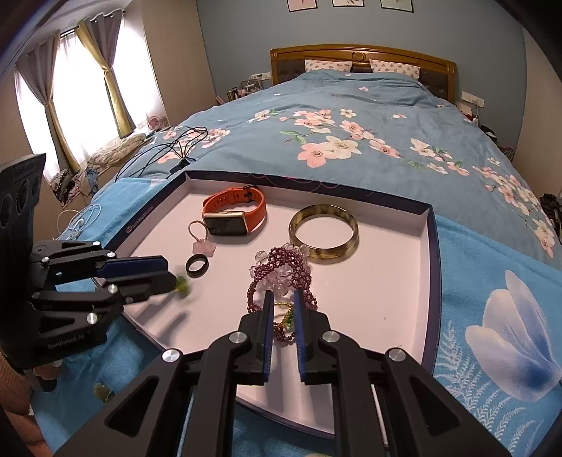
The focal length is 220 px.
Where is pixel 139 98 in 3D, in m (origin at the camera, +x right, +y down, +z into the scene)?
(-1.630, -1.658, 1.648)

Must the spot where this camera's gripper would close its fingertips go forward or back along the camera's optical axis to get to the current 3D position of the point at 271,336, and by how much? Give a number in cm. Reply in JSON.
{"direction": "back", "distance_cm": 4.4}

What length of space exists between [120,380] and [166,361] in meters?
0.127

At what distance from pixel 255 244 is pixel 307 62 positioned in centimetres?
210.7

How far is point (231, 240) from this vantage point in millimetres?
201

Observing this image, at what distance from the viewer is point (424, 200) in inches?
12.08

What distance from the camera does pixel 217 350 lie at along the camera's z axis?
69 millimetres

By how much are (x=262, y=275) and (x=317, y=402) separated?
93 millimetres

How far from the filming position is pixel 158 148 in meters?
0.759

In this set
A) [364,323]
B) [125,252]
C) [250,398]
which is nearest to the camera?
[250,398]

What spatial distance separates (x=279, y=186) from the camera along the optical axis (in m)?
0.218

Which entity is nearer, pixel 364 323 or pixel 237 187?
pixel 364 323

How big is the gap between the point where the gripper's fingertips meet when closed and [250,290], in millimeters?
28

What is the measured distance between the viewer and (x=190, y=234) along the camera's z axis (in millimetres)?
216

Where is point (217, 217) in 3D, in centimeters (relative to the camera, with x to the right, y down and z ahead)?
(-5.8, -2.4, 19.0)

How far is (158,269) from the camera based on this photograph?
0.489 ft

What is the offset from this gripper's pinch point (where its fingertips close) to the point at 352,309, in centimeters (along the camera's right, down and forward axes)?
(4.8, 1.0, 1.1)

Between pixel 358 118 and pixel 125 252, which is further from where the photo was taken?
pixel 358 118

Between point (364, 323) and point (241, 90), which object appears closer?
point (364, 323)

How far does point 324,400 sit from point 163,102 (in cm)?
263.0

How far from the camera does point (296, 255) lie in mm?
151

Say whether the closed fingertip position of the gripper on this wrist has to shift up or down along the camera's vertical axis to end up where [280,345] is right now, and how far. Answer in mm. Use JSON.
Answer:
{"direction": "down", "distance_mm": 30}

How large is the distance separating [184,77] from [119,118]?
884mm

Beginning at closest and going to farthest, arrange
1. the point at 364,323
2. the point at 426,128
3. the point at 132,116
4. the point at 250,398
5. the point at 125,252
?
the point at 250,398
the point at 364,323
the point at 125,252
the point at 426,128
the point at 132,116

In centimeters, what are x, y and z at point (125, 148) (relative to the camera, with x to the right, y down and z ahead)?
(-152.0, -92.0, 153.8)

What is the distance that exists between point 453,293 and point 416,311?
0.041 m

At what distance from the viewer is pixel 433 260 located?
0.425 feet
